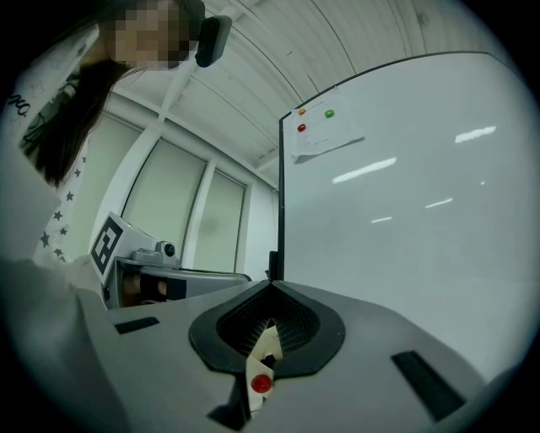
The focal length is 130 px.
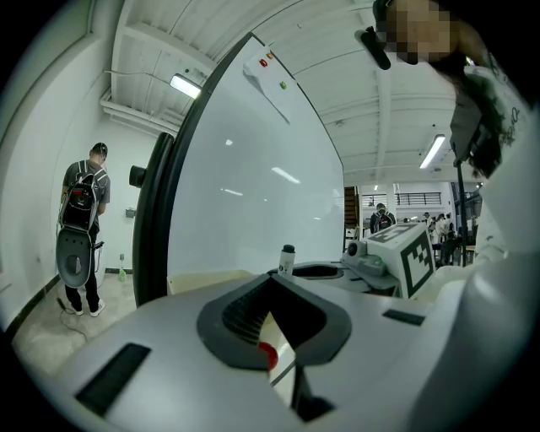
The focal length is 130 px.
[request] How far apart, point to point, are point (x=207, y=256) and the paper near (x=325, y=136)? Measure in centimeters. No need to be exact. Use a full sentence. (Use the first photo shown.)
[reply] The paper near (x=325, y=136) lies at a distance from point (x=207, y=256) of about 168 centimeters.
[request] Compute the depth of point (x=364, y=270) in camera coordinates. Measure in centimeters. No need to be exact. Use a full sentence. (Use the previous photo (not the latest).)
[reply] Point (x=364, y=270) is at a depth of 17 centimeters.
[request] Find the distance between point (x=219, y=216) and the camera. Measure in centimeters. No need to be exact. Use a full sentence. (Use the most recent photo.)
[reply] As far as I can tell, point (x=219, y=216) is 19 centimeters from the camera.
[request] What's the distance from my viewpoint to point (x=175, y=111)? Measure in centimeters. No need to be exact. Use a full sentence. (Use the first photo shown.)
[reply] From the lens, point (x=175, y=111) is about 108 centimeters away.
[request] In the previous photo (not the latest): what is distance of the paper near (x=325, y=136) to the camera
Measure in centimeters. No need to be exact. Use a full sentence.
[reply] The paper near (x=325, y=136) sits 30 centimeters from the camera.
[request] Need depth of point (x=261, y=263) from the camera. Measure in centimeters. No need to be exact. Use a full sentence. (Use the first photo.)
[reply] The depth at point (x=261, y=263) is 192 centimeters.
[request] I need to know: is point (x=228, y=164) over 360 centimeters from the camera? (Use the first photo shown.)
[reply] No.
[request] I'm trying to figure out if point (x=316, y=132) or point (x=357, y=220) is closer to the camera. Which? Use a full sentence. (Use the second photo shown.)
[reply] Between point (x=316, y=132) and point (x=357, y=220), the one closer to the camera is point (x=316, y=132).
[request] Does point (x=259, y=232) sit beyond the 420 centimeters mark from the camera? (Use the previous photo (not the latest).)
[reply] No.
